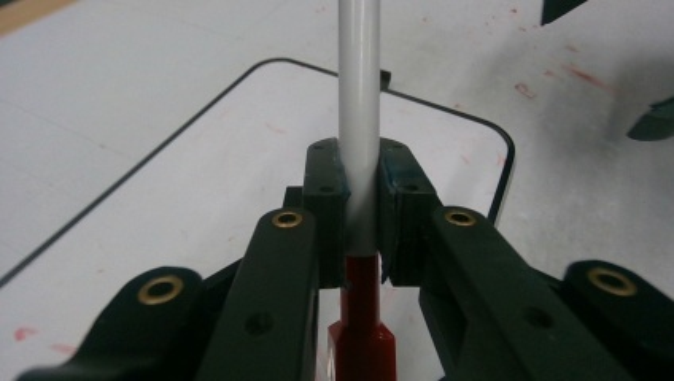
> Please tell me the depth of the surface at x=328, y=203 as seen from the camera. I need it in centimetres. No need to be exact.
8 cm
> Depth ordering question: the surface at x=267, y=210 in front of the marker seen at x=358, y=119 relative to the camera?
no
> If I'm looking through this camera, how far away is the surface at x=336, y=223, in centimetres? No need to be exact.
8 cm
> The surface at x=199, y=78 farther than the surface at x=436, y=137 by, in centimetres? No need to be exact.
4 cm
> Does the surface at x=557, y=186 lie farther from the camera than the surface at x=639, y=261?
yes
> need distance the surface at x=267, y=210 to the surface at x=557, y=186
I need it in centimetres. No need to be exact.
14 cm
